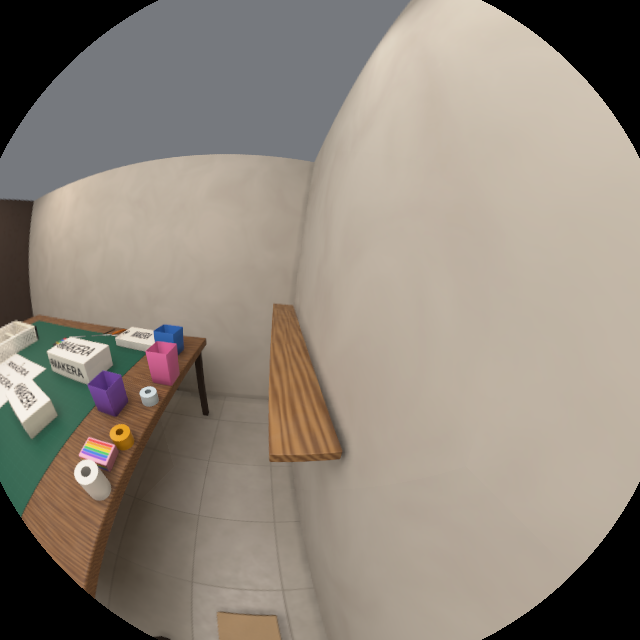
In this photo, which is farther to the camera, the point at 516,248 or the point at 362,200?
the point at 362,200

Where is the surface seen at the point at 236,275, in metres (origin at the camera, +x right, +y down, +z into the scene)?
(-0.666, -0.355, 1.612)

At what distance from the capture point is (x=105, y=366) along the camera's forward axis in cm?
75.4

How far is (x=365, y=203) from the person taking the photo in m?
0.430

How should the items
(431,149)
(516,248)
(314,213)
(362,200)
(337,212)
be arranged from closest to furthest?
(516,248), (431,149), (362,200), (337,212), (314,213)

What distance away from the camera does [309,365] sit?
0.788m

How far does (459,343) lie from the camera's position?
180mm

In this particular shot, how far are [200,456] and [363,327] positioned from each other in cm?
154.6

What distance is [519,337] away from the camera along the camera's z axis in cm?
11.4

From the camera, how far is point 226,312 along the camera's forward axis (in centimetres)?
168.2

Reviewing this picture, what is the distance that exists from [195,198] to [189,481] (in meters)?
2.070

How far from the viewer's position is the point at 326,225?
804 mm

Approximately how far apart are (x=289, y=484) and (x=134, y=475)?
109.2 centimetres

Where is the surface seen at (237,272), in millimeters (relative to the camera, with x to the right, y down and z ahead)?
(-656, -378, 1607)

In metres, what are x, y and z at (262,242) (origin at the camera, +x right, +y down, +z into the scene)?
(-0.450, -0.606, 1.577)

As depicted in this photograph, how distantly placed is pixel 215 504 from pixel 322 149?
2.328m

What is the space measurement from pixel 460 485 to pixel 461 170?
32.6cm

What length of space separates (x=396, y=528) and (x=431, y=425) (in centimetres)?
18.4

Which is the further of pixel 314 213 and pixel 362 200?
pixel 314 213

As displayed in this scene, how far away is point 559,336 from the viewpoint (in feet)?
0.261

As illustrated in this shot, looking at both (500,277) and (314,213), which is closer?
(500,277)

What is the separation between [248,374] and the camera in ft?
6.181

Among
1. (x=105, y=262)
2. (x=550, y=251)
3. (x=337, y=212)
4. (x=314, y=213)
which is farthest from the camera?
(x=105, y=262)
